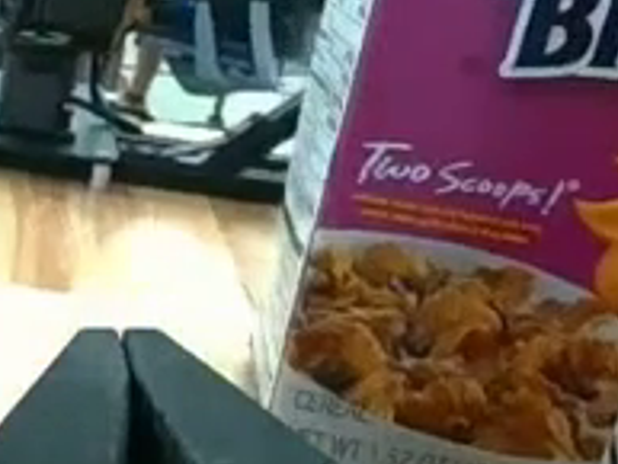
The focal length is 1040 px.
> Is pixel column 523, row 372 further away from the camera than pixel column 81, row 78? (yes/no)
no
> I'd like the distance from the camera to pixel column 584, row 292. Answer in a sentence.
Measured from the camera, pixel column 584, row 292 is 17.8 centimeters away.
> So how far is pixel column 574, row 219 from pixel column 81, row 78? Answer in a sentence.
The distance from pixel column 574, row 219 to pixel column 81, row 78 is 62.5 centimeters.
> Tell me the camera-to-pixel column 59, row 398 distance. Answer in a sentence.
The estimated depth of pixel column 59, row 398 from the camera is 8.5 centimeters.
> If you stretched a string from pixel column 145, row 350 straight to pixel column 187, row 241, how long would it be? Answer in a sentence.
A straight line from pixel column 145, row 350 to pixel column 187, row 241 would be 57.6 centimeters long.
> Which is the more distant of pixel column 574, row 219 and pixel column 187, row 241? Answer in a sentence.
Comparing pixel column 187, row 241 and pixel column 574, row 219, the more distant object is pixel column 187, row 241.
